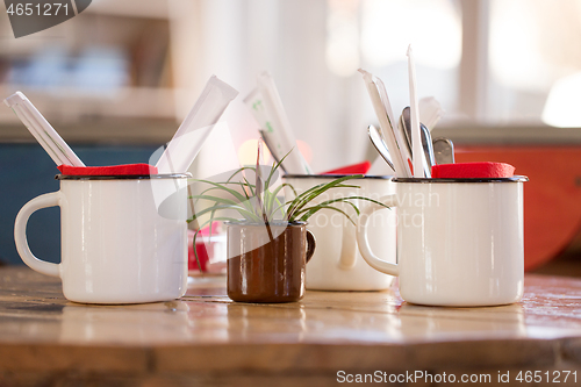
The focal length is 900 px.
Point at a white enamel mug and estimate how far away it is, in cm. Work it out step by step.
Position in the image: (454, 241)
Endpoints: (357, 234), (523, 245)
Size in the image = sqrt((523 - 357)**2 + (245 - 234)**2) = 166 px
Physical size ~ 11.1 cm
Distance = focal length * physical size / size in the image = 900 * 11.1 / 166 = 60.2 cm
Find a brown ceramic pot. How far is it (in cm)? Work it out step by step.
Position in the image: (267, 260)
Endpoints: (228, 282), (313, 236)
Size in the image = sqrt((313 - 228)**2 + (282 - 236)**2) = 97 px
Physical size ~ 6.6 cm
Distance = focal length * physical size / size in the image = 900 * 6.6 / 97 = 61.2 cm
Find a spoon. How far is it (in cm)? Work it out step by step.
Position in the image: (424, 140)
Endpoints: (403, 109), (430, 174)
Size in the image = sqrt((430 - 403)**2 + (174 - 109)**2) = 70 px
Physical size ~ 5.0 cm
Distance = focal length * physical size / size in the image = 900 * 5.0 / 70 = 64.3 cm
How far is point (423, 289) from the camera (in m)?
0.610
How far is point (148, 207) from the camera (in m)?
0.615
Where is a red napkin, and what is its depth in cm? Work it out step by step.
Position in the image: (108, 170)
Endpoints: (59, 170), (156, 169)
Size in the image = sqrt((156 - 59)**2 + (170 - 169)**2) = 97 px
Physical size ~ 6.5 cm
Distance = focal length * physical size / size in the image = 900 * 6.5 / 97 = 60.3 cm
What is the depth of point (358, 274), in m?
0.695
